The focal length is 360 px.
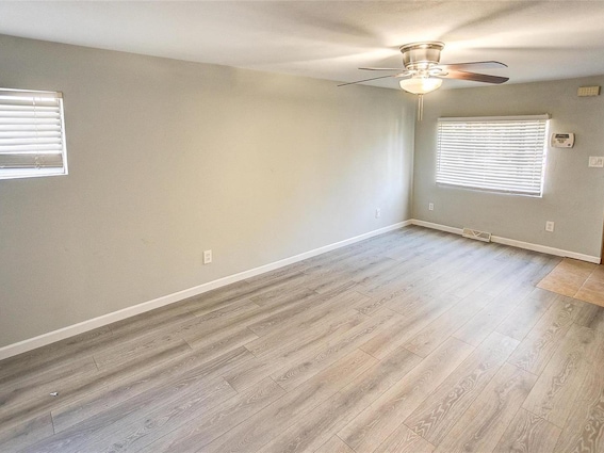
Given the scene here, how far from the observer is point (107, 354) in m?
2.62

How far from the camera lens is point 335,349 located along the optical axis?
2.67m

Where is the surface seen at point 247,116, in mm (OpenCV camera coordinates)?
(-548, -1109, 3651)

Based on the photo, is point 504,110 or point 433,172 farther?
point 433,172

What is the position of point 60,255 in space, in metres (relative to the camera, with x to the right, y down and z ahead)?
(-1.82, 0.22, 2.73)

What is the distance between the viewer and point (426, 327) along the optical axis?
9.64ft

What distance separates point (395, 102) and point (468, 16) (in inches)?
138

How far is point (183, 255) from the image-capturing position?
3421mm

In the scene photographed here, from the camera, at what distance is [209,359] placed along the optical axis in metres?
2.56

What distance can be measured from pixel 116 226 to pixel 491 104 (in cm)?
481

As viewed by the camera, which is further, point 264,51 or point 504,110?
point 504,110

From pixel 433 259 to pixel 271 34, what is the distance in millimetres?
3276

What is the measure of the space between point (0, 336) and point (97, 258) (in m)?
0.79

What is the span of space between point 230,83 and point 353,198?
2.32 metres

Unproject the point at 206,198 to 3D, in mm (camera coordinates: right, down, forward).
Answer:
(-924, -267, 3486)

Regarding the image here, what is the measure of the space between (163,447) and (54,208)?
1862 millimetres

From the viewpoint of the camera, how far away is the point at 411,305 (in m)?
3.33

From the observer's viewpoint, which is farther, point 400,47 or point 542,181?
point 542,181

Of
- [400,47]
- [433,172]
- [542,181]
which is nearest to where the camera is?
[400,47]

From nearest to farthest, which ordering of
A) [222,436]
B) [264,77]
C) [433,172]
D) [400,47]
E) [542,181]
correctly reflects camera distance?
[222,436], [400,47], [264,77], [542,181], [433,172]

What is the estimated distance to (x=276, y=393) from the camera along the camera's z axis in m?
2.21

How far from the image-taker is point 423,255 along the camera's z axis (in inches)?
183

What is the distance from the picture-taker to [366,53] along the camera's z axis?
2836mm
